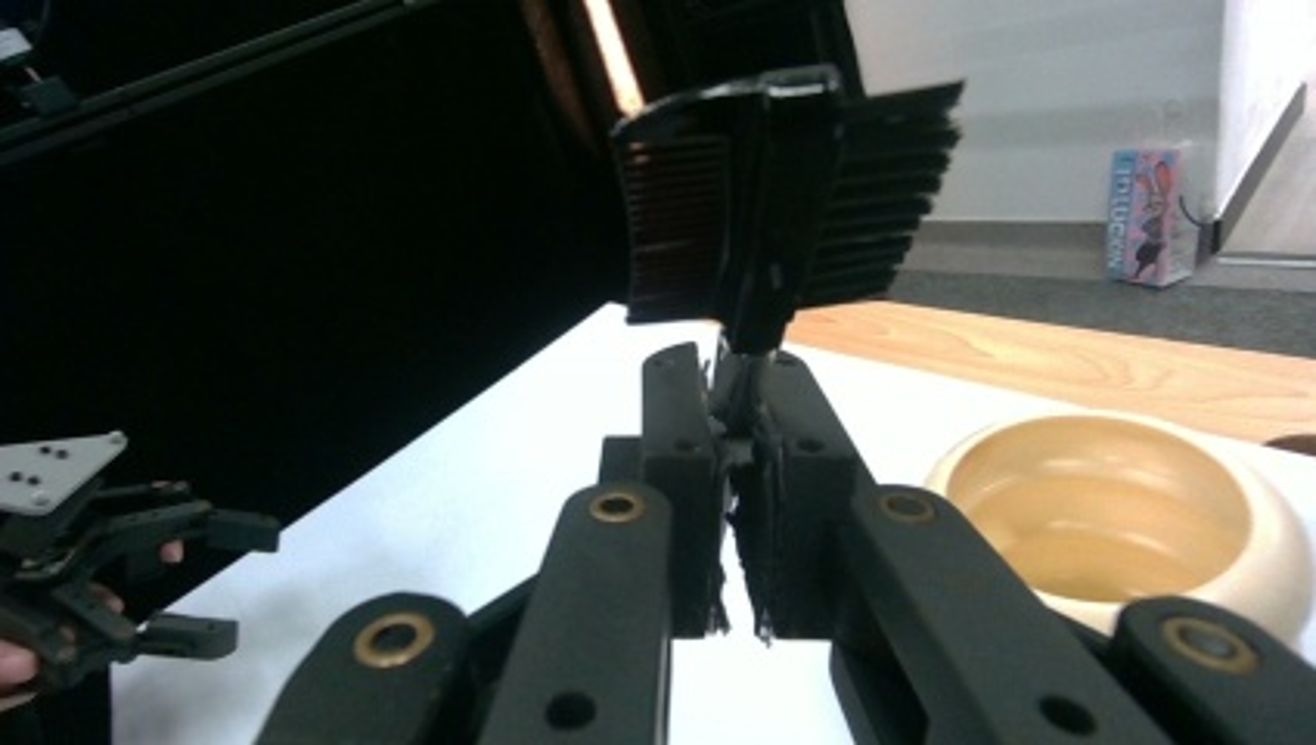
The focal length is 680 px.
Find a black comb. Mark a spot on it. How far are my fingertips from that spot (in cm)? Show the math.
Where the fingertips would meet: at (710, 411), depth ≈ 11.2 cm
Black comb: at (783, 175), depth ≈ 6.5 cm
Ahead = object depth - fingertip depth = 6.5 - 11.2 = -4.7 cm
Right of the fingertips ≈ 0.3 cm
Down from the fingertips ≈ -2.5 cm
Total distance = √(ahead² + right² + down²) = √((-4.7)² + 0.3² + (-2.5)²) = 5.3 cm
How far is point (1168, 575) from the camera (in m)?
0.239
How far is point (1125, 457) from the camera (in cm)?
22.9
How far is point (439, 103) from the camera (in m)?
1.178
